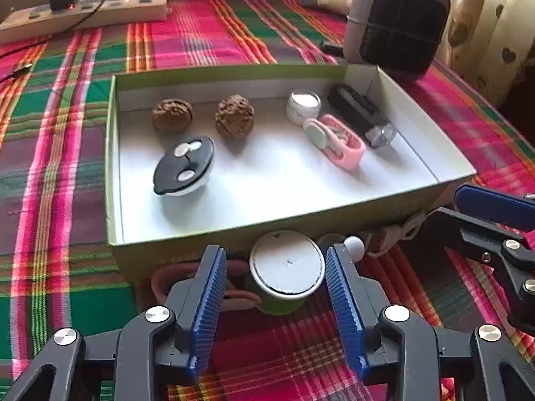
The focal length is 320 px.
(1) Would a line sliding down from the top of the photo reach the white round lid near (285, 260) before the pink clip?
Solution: no
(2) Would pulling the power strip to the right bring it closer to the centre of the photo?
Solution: yes
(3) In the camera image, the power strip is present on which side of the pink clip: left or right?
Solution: left
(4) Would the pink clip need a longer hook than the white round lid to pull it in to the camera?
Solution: yes
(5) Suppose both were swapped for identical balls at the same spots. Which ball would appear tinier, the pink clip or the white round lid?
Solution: the pink clip
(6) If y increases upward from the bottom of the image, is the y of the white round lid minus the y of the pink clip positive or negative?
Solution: negative
